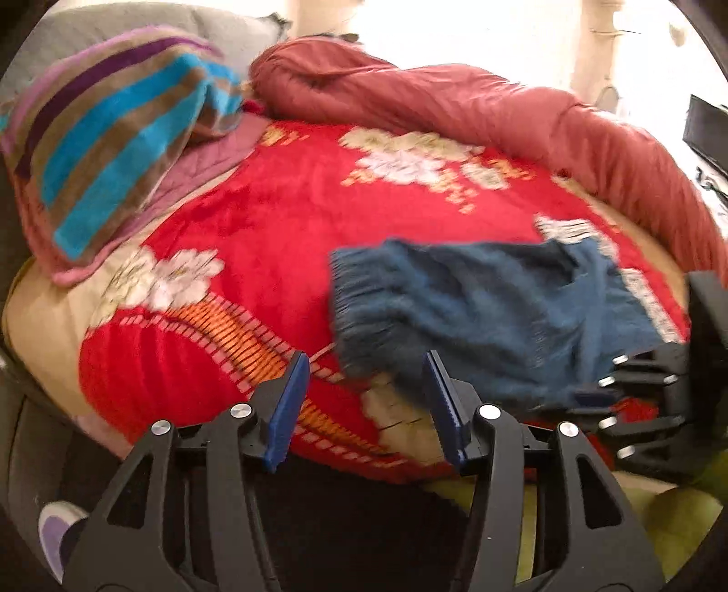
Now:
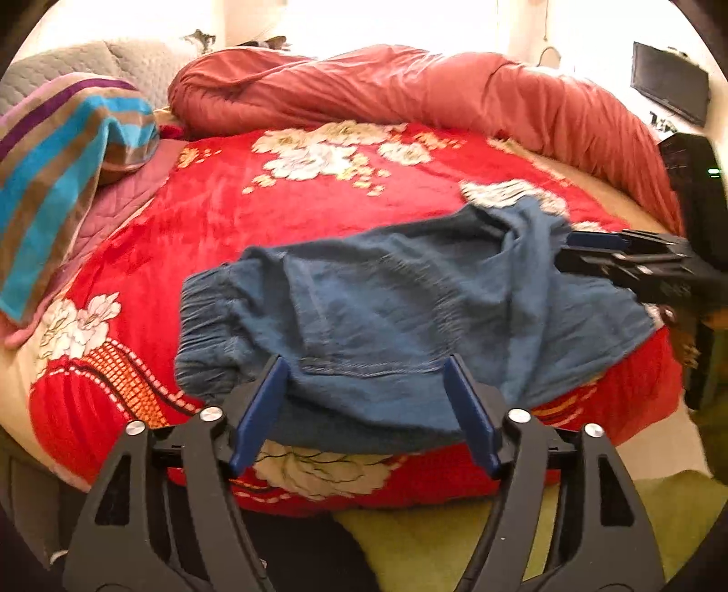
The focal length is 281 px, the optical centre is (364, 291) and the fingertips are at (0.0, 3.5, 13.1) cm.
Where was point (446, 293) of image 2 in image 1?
[541, 311]
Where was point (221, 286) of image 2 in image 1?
[379, 263]
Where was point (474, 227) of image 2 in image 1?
[553, 258]
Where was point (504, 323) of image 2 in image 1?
[576, 344]
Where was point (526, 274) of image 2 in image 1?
[589, 305]
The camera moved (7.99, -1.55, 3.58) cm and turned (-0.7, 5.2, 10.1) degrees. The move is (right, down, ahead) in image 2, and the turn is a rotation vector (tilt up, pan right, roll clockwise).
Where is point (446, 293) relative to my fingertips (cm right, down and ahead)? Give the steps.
Same point in image 1: (541, 311)
Lens distortion: too large to triangulate
Estimated depth ≈ 21.2 cm
Right of the camera ≈ 6.4 cm
Down from the camera ≈ 0.1 cm
From the fingertips = (right, down, depth) - fingertips = (6.4, 0.1, 21.2) - (0.0, 3.5, 13.1) = (6.4, -3.4, 8.1) cm
Between the fingers? no
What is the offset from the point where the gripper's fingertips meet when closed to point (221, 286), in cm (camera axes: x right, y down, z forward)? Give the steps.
Same point in image 1: (379, 263)
Lens distortion: too large to triangulate
Estimated depth ≈ 16.0 cm
Right of the camera ≈ -8.9 cm
Down from the camera ≈ -0.3 cm
From the fingertips = (right, down, depth) - fingertips = (-8.9, -0.3, 16.0) - (0.0, 3.5, 13.1) = (-8.9, -3.8, 2.9) cm
Between the fingers? no
